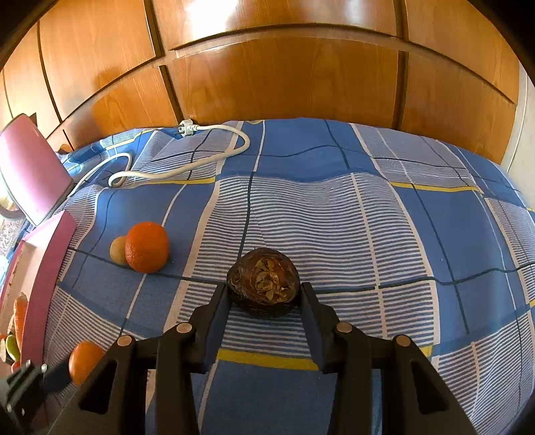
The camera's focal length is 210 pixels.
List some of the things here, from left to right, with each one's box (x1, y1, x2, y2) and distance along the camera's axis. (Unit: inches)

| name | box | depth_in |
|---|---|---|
| small tan ball | [109, 236, 128, 266] | 5.4 |
| orange fruit | [125, 222, 169, 273] | 4.9 |

